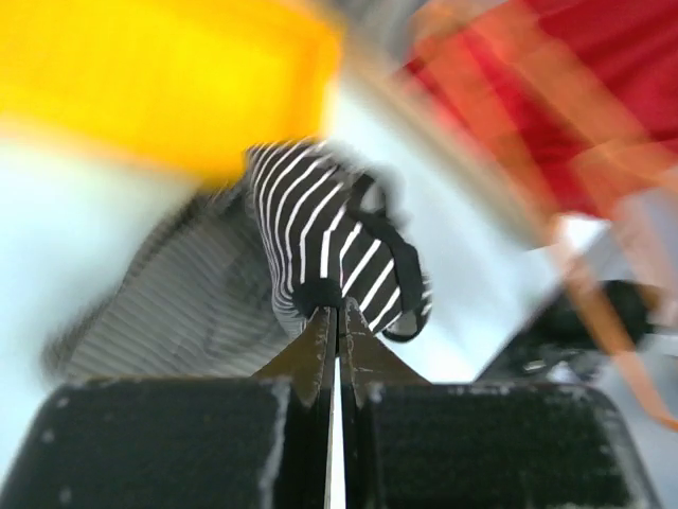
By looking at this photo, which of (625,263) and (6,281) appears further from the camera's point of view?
(625,263)

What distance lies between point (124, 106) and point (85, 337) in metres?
0.248

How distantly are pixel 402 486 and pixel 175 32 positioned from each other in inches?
22.86

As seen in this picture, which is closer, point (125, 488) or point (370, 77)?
point (125, 488)

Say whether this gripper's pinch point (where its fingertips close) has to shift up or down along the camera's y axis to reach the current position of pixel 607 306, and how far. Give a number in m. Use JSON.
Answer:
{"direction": "down", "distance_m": 0.045}

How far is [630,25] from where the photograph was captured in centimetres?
52.5

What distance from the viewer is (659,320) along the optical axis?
49.8 centimetres

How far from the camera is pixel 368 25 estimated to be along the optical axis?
528 mm

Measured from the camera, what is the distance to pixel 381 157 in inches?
22.69

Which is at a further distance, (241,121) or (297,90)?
(297,90)

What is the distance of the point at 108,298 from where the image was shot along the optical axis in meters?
0.394

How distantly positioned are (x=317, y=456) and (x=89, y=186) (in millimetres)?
446

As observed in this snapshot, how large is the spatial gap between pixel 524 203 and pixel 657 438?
453mm

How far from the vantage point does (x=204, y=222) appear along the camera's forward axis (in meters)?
0.429

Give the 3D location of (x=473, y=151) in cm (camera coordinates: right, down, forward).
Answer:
(18.6, -15.2, 58.9)

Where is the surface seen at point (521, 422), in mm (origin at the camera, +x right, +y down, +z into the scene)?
(14, 13, 33)

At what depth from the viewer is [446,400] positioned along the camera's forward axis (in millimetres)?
34

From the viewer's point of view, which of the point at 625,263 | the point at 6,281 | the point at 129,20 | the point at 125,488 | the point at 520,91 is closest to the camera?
the point at 125,488

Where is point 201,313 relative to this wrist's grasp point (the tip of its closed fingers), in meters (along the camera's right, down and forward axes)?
(-0.133, 0.035, 0.247)

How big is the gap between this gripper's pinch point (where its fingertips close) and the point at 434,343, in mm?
422

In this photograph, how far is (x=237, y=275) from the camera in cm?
42.7

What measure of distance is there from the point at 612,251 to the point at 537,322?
256 millimetres

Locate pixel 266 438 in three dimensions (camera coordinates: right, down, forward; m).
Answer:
(-0.007, 0.016, 0.035)

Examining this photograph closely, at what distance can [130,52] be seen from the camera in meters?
0.463

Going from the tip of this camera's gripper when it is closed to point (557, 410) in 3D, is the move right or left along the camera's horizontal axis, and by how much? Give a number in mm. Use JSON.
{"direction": "right", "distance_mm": 19}

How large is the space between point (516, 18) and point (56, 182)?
641 millimetres

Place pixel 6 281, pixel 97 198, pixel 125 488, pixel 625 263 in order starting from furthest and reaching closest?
pixel 625 263 > pixel 97 198 > pixel 6 281 > pixel 125 488
